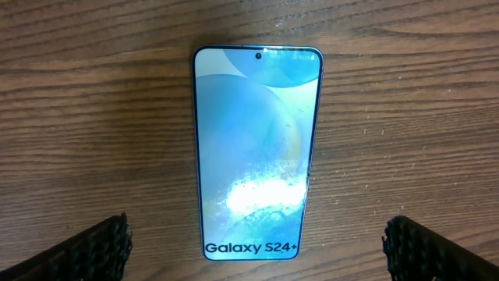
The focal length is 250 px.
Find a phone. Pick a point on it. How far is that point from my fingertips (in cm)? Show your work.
Where the fingertips would meet: at (247, 230), depth: about 9.5 cm
Phone: at (257, 81), depth: about 14.6 cm
Ahead = object depth - fingertip depth = 14.6 - 9.5 = 5.1 cm
Right of the fingertips: about 0.5 cm
Down from the fingertips: about -6.8 cm
Total distance = sqrt(ahead^2 + right^2 + down^2) = sqrt(5.1^2 + 0.5^2 + (-6.8)^2) = 8.5 cm
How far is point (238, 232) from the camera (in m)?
0.186
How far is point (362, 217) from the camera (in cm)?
19.9
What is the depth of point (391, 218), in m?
0.201
